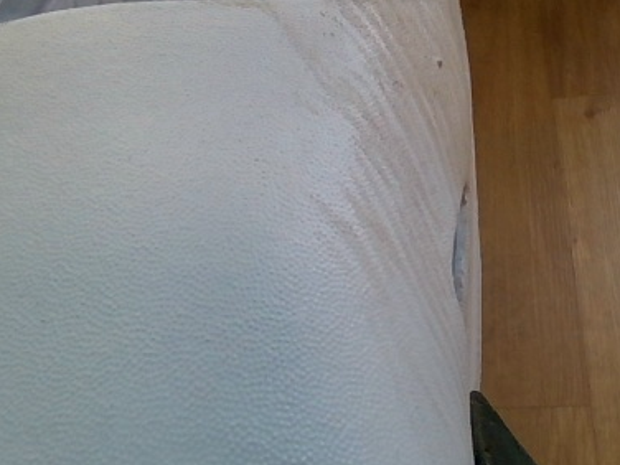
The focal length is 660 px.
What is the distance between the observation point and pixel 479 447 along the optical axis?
0.072 m

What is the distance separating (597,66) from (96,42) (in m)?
0.615

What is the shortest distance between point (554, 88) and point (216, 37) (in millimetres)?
585

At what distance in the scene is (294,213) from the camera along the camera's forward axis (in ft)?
0.230

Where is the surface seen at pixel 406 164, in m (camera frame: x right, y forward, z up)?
(0.012, 0.079, 0.008)

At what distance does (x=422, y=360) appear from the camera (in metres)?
0.071

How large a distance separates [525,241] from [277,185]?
496 millimetres

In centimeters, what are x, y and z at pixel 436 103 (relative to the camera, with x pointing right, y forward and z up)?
(1.7, 8.7, 1.7)

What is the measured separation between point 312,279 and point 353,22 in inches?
1.40

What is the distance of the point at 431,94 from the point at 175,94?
0.032 m

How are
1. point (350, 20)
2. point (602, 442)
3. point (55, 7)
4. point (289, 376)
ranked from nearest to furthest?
point (289, 376) → point (350, 20) → point (55, 7) → point (602, 442)

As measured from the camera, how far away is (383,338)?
6.8 centimetres

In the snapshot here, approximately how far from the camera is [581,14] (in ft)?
2.113

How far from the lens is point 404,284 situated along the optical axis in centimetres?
7.2

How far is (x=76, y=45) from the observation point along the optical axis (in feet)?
0.285

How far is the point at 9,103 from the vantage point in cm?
8.6

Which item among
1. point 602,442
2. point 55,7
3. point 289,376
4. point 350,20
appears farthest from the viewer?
point 602,442

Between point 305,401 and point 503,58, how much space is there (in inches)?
24.91

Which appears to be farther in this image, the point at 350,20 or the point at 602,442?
the point at 602,442

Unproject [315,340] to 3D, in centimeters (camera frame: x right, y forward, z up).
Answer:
(0.1, 6.5, -1.1)

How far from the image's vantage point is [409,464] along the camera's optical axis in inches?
2.54

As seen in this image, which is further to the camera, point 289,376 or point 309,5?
point 309,5

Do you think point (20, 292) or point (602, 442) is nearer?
point (20, 292)
